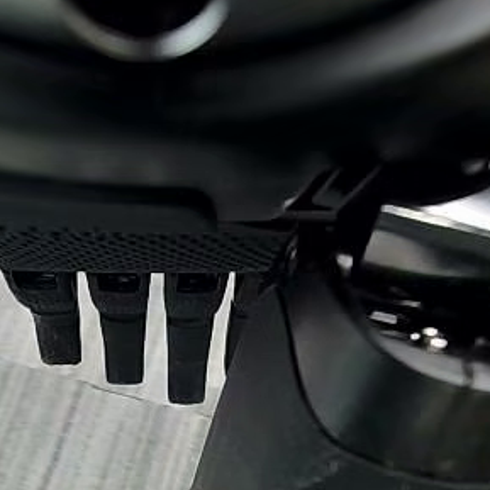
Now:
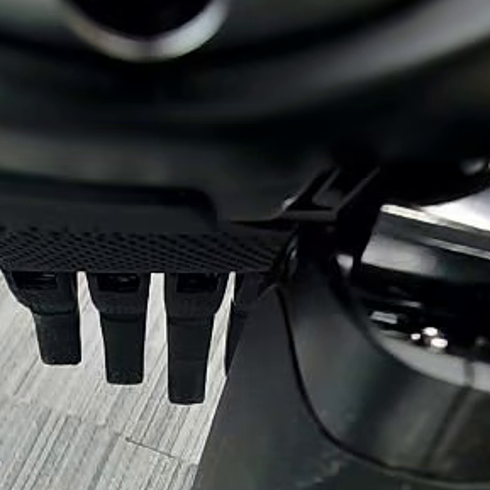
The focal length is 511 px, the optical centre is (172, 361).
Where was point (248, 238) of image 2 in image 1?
on the gripper
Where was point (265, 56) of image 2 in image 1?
on the gripper
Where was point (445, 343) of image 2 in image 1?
on the gripper
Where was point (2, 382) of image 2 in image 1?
out of view
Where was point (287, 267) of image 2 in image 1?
on the gripper
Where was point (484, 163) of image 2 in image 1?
on the gripper
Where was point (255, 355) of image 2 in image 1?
on the gripper
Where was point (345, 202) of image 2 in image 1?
on the gripper
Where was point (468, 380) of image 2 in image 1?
on the gripper
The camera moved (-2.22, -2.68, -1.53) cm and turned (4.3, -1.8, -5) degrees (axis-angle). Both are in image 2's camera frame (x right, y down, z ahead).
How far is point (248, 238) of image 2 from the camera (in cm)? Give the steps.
Match in image 1: it moves with the camera, so can't triangulate
Depth ≈ 7.3 cm
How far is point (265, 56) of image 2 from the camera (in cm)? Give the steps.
Match in image 1: it moves with the camera, so can't triangulate
Depth ≈ 4.7 cm
